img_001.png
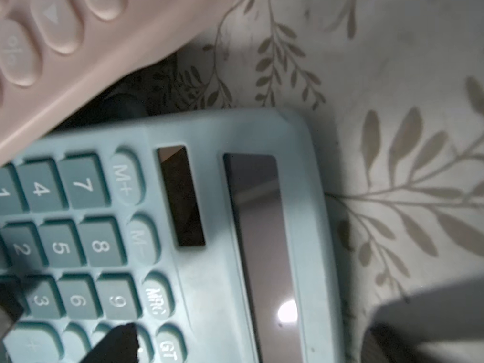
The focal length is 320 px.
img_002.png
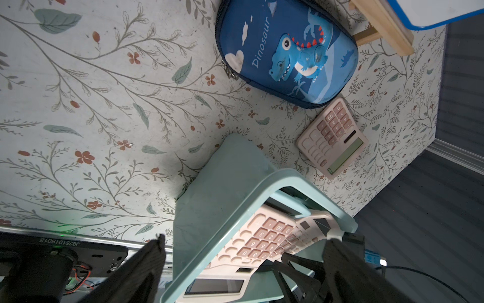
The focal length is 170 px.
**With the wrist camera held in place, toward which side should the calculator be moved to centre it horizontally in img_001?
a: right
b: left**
a

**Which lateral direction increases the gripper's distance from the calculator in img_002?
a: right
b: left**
b

